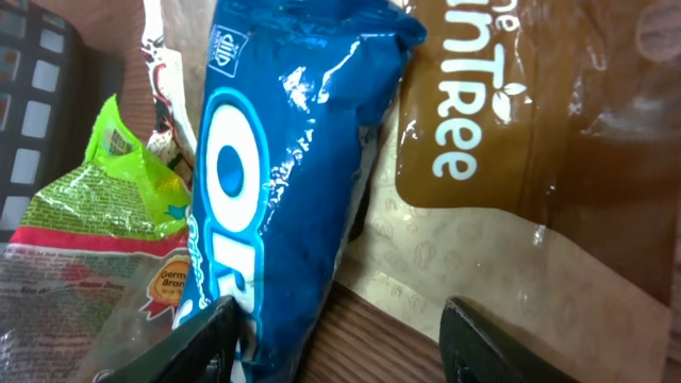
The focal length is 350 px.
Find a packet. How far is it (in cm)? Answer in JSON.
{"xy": [309, 56], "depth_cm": 7.4}
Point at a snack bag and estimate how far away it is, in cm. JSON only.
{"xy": [96, 256], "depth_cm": 16.0}
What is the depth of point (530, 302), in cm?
8.9
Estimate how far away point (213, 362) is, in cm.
8.0
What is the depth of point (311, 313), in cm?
9.9
